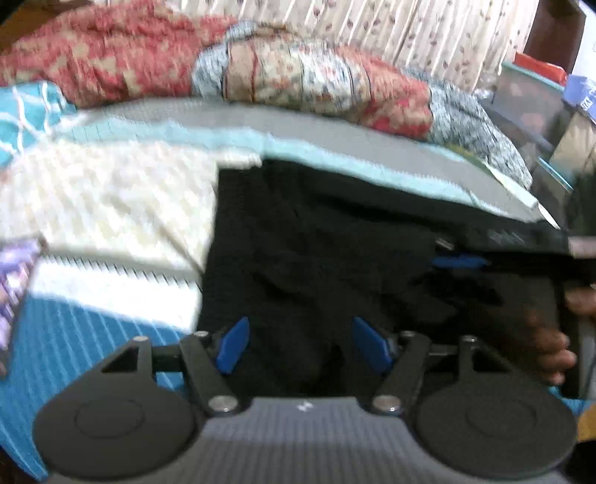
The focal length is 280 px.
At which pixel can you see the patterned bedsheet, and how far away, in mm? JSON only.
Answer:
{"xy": [111, 208], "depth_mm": 242}

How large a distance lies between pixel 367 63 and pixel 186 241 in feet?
2.394

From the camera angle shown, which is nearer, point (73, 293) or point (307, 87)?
point (73, 293)

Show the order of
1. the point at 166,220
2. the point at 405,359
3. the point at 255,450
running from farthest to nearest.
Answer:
the point at 166,220
the point at 405,359
the point at 255,450

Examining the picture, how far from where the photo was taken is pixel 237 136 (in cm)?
45.4

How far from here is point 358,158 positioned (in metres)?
0.519

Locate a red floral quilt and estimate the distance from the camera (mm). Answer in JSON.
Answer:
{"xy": [298, 74], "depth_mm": 559}

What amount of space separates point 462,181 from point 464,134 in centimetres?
26.4

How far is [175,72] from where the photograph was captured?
48.8 cm

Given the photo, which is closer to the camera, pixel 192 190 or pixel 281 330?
pixel 281 330

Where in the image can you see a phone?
[15,283]

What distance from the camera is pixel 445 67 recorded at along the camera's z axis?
3.574 ft

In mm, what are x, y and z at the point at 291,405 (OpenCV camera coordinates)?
(-3, 36, 60)

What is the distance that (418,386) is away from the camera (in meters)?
0.066

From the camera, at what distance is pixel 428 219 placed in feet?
1.152

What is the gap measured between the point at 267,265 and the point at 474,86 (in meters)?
1.639

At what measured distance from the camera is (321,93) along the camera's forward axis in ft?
1.922

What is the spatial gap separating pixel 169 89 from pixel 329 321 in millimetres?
619

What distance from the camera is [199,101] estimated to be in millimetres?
529

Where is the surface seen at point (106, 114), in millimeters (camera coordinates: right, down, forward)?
(-425, -303, 423)
